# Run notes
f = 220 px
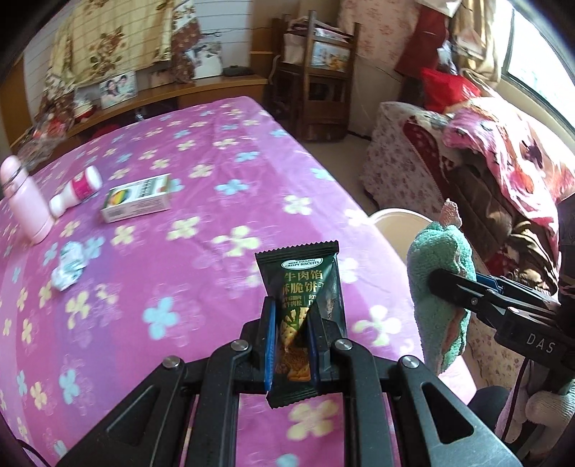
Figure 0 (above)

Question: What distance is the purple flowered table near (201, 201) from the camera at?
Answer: ~27.5 centimeters

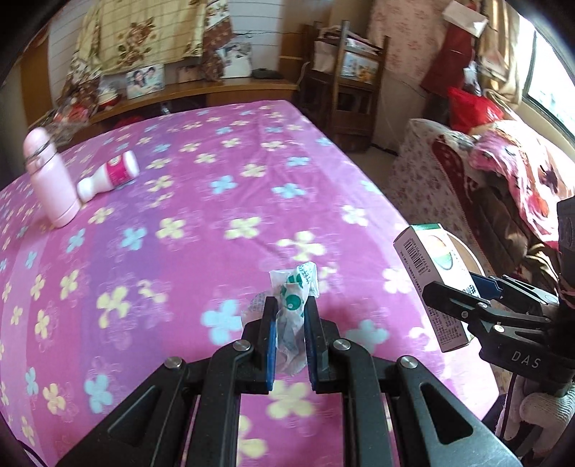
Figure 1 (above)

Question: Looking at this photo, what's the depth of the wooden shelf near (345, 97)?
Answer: ~120.9 centimeters

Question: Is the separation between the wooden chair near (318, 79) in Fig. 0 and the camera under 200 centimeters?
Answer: yep

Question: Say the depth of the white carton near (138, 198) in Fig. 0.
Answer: ~23.4 centimeters

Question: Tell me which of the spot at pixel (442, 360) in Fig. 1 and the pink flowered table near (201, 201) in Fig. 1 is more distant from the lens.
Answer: the pink flowered table near (201, 201) in Fig. 1

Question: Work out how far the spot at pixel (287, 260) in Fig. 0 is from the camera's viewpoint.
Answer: ~12.9 centimeters

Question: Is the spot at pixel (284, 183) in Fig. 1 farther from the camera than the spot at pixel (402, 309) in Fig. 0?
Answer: yep

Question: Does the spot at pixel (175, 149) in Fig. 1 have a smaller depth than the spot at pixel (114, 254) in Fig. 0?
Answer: nope

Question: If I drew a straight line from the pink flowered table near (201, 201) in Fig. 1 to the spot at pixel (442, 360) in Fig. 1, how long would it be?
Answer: ~34.8 centimeters

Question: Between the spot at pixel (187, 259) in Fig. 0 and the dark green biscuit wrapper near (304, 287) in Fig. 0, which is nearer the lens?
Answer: the dark green biscuit wrapper near (304, 287) in Fig. 0

